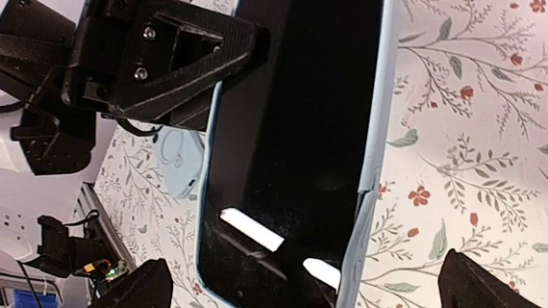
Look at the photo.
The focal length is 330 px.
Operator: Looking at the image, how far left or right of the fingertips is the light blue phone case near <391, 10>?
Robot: right: 28 mm
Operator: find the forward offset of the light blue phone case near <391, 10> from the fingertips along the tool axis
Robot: 41 mm
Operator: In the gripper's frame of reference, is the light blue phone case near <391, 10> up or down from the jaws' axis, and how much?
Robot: up: 75 mm
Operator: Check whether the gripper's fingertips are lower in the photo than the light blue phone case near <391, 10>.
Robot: yes
